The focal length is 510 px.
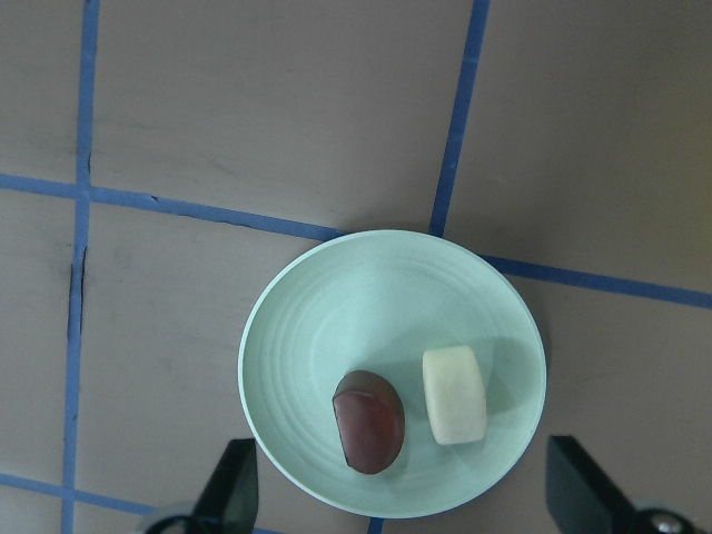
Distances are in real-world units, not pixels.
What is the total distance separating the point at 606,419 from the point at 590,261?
11.3cm

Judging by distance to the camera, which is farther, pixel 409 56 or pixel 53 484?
pixel 53 484

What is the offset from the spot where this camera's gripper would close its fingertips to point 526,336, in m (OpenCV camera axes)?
(0.093, -0.014, 0.166)

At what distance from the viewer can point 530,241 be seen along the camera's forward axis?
334mm

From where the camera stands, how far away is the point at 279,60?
12.75 inches

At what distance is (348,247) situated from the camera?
0.33 m

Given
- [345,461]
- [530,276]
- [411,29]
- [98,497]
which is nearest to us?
[411,29]

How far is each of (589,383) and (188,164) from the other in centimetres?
30.8

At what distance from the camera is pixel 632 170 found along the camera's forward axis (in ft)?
1.05

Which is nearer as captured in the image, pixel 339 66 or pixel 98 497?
pixel 339 66

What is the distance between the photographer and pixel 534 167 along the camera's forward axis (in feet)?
1.06

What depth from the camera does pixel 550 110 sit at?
31.6 centimetres

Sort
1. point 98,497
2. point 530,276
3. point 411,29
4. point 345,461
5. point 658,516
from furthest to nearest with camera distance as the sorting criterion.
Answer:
point 98,497, point 345,461, point 530,276, point 411,29, point 658,516

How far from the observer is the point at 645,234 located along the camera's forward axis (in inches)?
12.88

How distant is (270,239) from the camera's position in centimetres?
34.8

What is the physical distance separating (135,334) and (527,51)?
1.064 ft

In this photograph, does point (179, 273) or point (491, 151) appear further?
point (179, 273)

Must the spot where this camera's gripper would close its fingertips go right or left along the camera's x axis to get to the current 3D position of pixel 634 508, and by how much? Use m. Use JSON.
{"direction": "right", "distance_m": 0.045}

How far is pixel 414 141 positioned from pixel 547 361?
173mm

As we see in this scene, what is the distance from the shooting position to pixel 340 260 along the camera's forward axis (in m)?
0.34

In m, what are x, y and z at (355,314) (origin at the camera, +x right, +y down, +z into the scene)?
(-0.004, 0.033, 0.352)

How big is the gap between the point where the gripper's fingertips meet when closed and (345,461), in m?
0.23

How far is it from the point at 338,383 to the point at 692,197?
25.9 centimetres

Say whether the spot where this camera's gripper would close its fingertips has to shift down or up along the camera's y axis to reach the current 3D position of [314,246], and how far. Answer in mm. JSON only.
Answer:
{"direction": "up", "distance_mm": 72}

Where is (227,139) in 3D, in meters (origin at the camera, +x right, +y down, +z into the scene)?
(-0.087, -0.083, 0.337)

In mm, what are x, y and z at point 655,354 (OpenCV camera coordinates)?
(197, 59, 343)

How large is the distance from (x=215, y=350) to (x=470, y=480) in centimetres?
19.9
